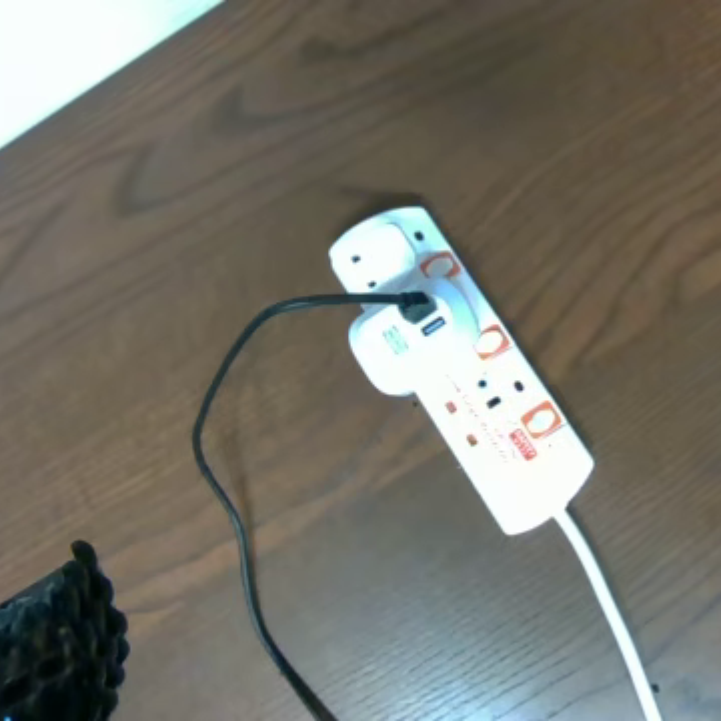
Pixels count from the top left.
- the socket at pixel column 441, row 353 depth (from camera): 35.2cm
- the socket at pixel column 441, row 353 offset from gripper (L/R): 1.3cm right
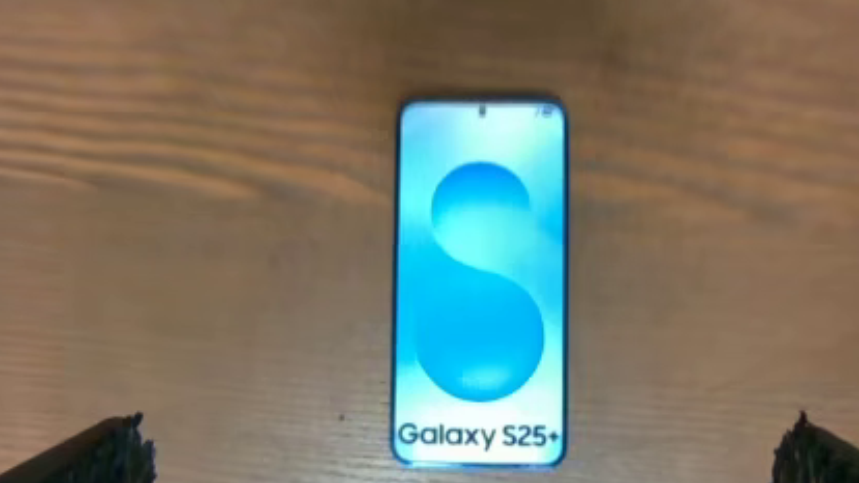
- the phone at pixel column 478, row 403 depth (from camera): 28.5cm
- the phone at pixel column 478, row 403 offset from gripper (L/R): 0.4cm right
